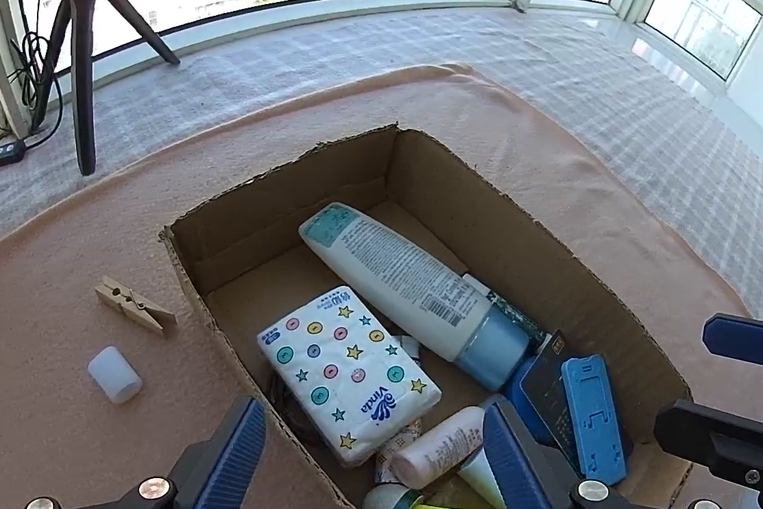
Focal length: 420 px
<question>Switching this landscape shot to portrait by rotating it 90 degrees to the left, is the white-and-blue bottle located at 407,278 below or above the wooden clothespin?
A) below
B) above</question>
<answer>B) above</answer>
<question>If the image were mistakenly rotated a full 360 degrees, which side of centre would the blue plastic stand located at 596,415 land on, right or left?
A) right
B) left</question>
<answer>A) right</answer>
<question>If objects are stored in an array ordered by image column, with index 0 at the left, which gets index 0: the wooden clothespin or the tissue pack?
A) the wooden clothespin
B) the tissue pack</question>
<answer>A) the wooden clothespin</answer>
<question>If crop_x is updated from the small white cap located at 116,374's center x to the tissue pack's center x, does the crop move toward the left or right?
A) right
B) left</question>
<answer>A) right</answer>
